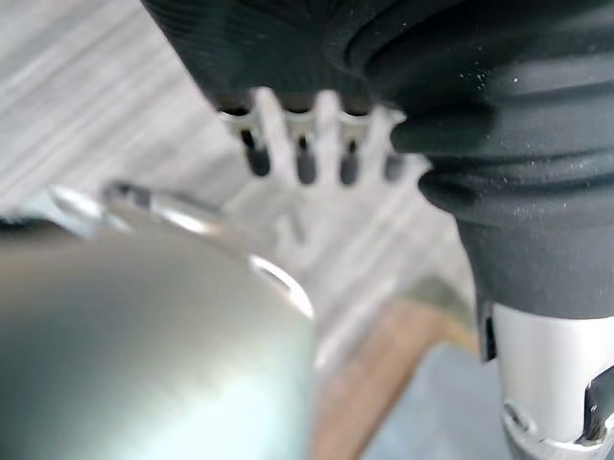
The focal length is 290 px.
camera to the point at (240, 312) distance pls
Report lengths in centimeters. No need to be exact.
11 centimeters.
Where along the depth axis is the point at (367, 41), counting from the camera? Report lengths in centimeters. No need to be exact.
6 centimeters.
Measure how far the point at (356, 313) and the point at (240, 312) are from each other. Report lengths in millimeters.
554 millimeters.
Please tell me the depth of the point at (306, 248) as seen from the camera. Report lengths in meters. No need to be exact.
0.60 meters.
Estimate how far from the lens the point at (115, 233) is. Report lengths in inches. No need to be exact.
5 inches.
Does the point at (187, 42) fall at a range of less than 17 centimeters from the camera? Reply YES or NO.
YES.
